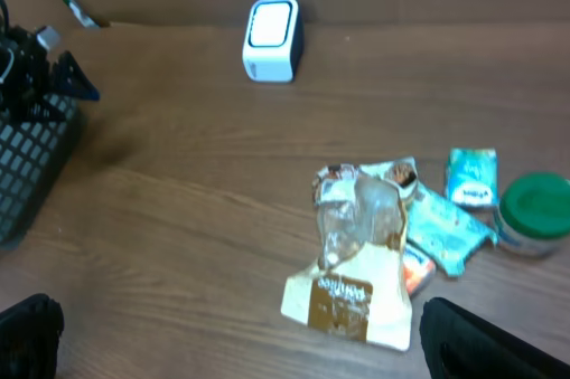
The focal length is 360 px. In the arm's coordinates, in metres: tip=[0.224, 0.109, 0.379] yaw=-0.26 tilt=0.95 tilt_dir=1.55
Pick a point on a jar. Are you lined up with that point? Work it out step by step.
Jar: at (540, 212)
Going straight down, the gripper lands at: (355, 357)
Error right in the picture ≈ 0.198 m
Error up in the picture ≈ 0.124 m
Picture right, in the arm's axes = (cos(yaw), sin(yaw)) = (cos(-0.26), sin(-0.26)) = (0.966, -0.257)
Picture up, in the arm's axes = (-sin(yaw), cos(yaw)) = (0.257, 0.966)
Move = error right * picture right + error up * picture up = 0.198 * (0.966, -0.257) + 0.124 * (0.257, 0.966) = (0.223, 0.069) m
Target = tip + move = (0.224, 0.109) + (0.223, 0.069) = (0.447, 0.178) m
Length of the move = sqrt(0.223^2 + 0.069^2) = 0.233 m
Lined up (within 0.02 m)? 0.233 >= 0.02, so no
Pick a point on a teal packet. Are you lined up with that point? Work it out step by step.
Teal packet: at (470, 189)
Going straight down, the gripper lands at: (355, 357)
Error right in the picture ≈ 0.161 m
Error up in the picture ≈ 0.181 m
Picture right, in the arm's axes = (cos(yaw), sin(yaw)) = (cos(-0.26), sin(-0.26)) = (0.966, -0.257)
Picture up, in the arm's axes = (-sin(yaw), cos(yaw)) = (0.257, 0.966)
Move = error right * picture right + error up * picture up = 0.161 * (0.966, -0.257) + 0.181 * (0.257, 0.966) = (0.202, 0.133) m
Target = tip + move = (0.224, 0.109) + (0.202, 0.133) = (0.426, 0.242) m
Length of the move = sqrt(0.202^2 + 0.133^2) = 0.242 m
Lined up (within 0.02 m)? 0.242 >= 0.02, so no
